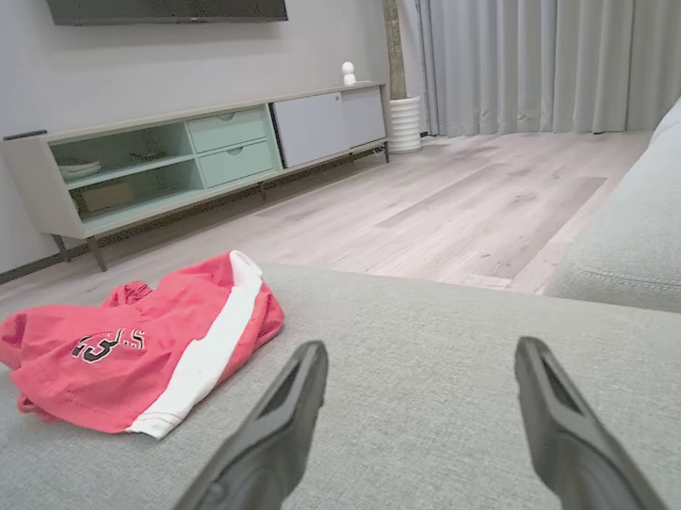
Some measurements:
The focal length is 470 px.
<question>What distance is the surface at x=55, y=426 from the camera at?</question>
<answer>13.0 inches</answer>
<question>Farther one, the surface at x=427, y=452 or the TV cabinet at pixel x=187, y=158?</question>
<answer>the TV cabinet at pixel x=187, y=158</answer>
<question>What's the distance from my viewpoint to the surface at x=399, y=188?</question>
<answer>98.0 inches</answer>
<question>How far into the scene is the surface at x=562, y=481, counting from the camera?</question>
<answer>2.8 inches</answer>
